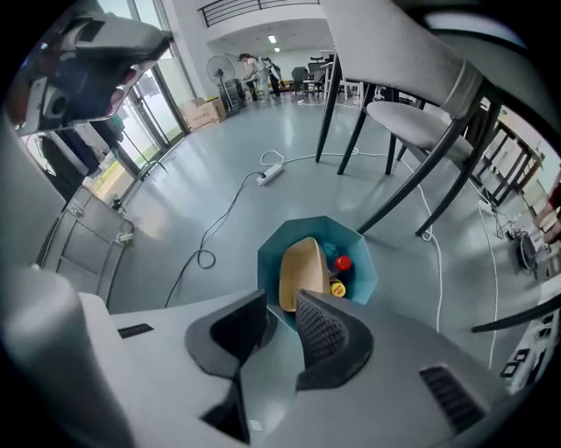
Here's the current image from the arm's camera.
In camera coordinates, pixel column 280, row 347 has a depth of 36.5cm.
Measured from the camera, pixel column 194, row 282 is 52.1cm away.
Taking pixel column 201, row 230 as the reference, pixel column 377, row 126 is farther away by 44.5cm.
For pixel column 237, row 207 versus pixel column 236, row 265, the deeper object is pixel column 237, row 207.
Pixel column 387, row 293 sits 38.5cm from the camera.
A string stretched from pixel column 387, row 293 to pixel column 237, row 207 would measure 80.9cm.
